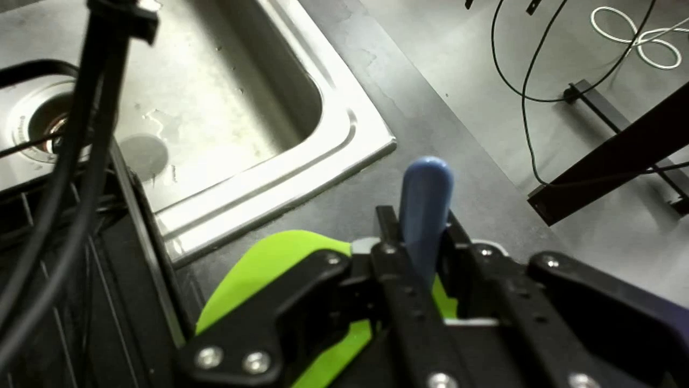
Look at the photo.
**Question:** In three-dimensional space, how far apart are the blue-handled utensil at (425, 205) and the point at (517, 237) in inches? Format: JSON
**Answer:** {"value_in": 7.7}

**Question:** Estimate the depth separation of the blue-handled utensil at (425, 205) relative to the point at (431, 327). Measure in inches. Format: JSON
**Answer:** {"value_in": 2.5}

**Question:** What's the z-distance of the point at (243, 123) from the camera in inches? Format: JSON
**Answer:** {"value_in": 18.5}

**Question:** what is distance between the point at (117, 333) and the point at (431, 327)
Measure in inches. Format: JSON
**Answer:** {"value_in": 8.7}

